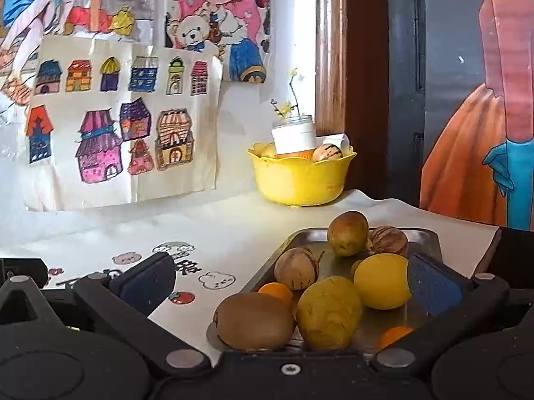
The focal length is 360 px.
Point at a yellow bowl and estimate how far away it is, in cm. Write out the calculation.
Pixel: (293, 181)
Endpoints: (255, 173), (345, 177)
Apparent span = sqrt((345 - 255)^2 + (177 - 173)^2) = 90 px
Actual span ≈ 16.3 cm
Distance from the camera = focal length * actual span / apparent span = 360 * 16.3 / 90 = 65.2 cm
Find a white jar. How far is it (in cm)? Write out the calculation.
Pixel: (296, 135)
Endpoints: (273, 137), (315, 135)
Apparent span = sqrt((315 - 273)^2 + (137 - 135)^2) = 42 px
Actual span ≈ 7.7 cm
Distance from the camera = focal length * actual span / apparent span = 360 * 7.7 / 42 = 66.0 cm
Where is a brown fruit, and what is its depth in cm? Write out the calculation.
Pixel: (387, 239)
Endpoints: (368, 239), (408, 241)
Apparent span = sqrt((408 - 368)^2 + (241 - 239)^2) = 40 px
Actual span ≈ 4.6 cm
Distance from the camera = focal length * actual span / apparent span = 360 * 4.6 / 40 = 41.4 cm
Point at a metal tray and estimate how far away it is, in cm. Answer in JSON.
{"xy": [424, 241], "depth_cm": 45.2}
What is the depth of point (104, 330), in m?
0.065
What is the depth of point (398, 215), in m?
0.609
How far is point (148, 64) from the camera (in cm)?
53.6
